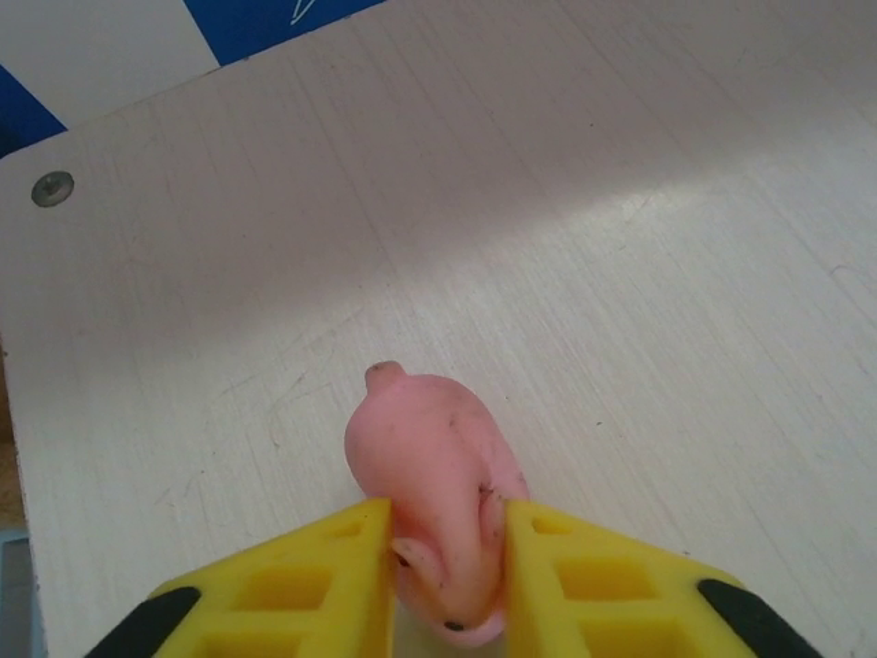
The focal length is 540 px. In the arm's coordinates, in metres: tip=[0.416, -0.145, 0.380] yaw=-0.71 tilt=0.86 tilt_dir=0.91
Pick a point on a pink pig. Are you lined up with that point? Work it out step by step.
Pink pig: at (418, 446)
Spot straight below the gripper: (448, 528)
Gap right in the picture: about -0.004 m
Gap up in the picture: about 0.012 m
Picture right, in the arm's axes = (cos(yaw), sin(yaw)) = (cos(-0.71), sin(-0.71)) = (0.758, -0.652)
Picture up, in the arm's axes = (-sin(yaw), cos(yaw)) = (0.652, 0.758)
Move = gap right * picture right + gap up * picture up = -0.004 * (0.758, -0.652) + 0.012 * (0.652, 0.758) = (0.005, 0.012) m
Target = tip + move = (0.416, -0.145) + (0.005, 0.012) = (0.421, -0.133) m
Length of the move = sqrt(0.005^2 + 0.012^2) = 0.013 m
Lined up (within 0.02 m)? 0.013 < 0.02, so yes
